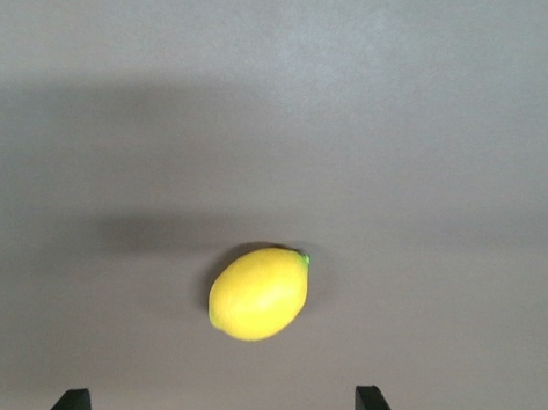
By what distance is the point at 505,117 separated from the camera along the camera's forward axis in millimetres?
352

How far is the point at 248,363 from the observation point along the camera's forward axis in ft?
1.288

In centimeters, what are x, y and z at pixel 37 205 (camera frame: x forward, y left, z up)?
(34.0, 18.4, 0.0)

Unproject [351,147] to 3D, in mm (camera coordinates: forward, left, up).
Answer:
(349, -59, 43)

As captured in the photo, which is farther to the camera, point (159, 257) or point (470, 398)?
point (470, 398)

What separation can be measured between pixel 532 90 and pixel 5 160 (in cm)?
40.0

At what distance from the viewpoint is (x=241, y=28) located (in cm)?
31.9

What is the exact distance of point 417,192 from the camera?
363 millimetres

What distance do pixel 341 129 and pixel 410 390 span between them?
0.831ft

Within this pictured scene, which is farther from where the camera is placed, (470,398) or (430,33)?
(470,398)

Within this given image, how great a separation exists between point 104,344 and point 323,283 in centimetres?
19.7

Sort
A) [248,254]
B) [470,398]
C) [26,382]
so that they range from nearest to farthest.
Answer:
[248,254] < [26,382] < [470,398]

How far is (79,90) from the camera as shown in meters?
0.321

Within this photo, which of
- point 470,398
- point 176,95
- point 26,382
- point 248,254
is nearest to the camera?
point 176,95

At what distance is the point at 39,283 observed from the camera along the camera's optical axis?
0.357m

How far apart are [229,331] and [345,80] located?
0.673ft

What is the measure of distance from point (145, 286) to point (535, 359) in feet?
1.184

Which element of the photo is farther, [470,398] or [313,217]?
[470,398]

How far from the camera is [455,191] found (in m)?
0.365

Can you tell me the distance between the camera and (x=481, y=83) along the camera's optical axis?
344mm

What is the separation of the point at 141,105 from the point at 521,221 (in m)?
0.317

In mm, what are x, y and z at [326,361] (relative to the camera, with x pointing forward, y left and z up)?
(399, -47, -142)

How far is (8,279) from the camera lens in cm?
35.4
